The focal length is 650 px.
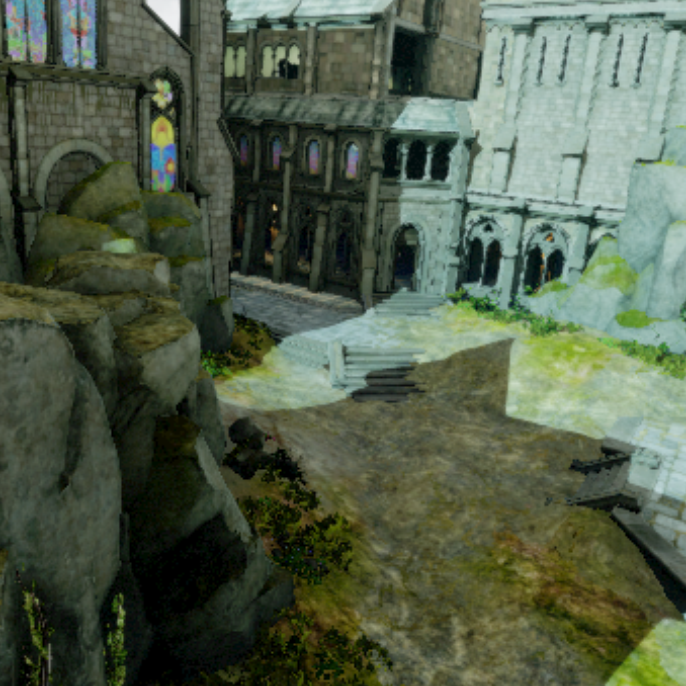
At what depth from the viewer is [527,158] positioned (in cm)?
3250

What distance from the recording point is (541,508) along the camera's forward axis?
19503 millimetres

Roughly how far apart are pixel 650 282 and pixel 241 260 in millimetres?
21684

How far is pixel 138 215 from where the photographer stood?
2391 cm

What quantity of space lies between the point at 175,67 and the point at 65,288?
1779 centimetres

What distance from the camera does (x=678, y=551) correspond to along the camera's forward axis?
1671 centimetres

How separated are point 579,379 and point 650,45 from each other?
15.4 meters

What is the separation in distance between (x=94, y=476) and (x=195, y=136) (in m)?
23.1

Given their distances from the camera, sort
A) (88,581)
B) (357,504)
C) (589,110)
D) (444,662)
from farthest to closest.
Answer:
1. (589,110)
2. (357,504)
3. (444,662)
4. (88,581)

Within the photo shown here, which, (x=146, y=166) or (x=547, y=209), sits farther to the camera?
(x=547, y=209)

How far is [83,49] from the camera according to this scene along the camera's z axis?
86.5 ft

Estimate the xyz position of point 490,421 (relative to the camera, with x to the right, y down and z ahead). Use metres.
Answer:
(5.49, 2.87, 25.18)

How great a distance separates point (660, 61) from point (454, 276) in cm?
1356

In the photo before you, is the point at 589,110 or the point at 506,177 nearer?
the point at 589,110

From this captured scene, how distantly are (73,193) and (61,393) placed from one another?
56.9 feet

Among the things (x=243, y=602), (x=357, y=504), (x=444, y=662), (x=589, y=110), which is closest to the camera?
(x=243, y=602)

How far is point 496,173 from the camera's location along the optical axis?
33.0 m

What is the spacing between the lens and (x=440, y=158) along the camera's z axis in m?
41.5

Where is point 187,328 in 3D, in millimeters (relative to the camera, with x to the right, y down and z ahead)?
(-2983, -308, 12100)

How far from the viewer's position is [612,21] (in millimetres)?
29279

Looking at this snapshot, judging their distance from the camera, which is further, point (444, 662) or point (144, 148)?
point (144, 148)

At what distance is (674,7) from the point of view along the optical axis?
91.2ft

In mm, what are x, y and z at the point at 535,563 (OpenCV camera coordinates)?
(4790, 5497, 17161)
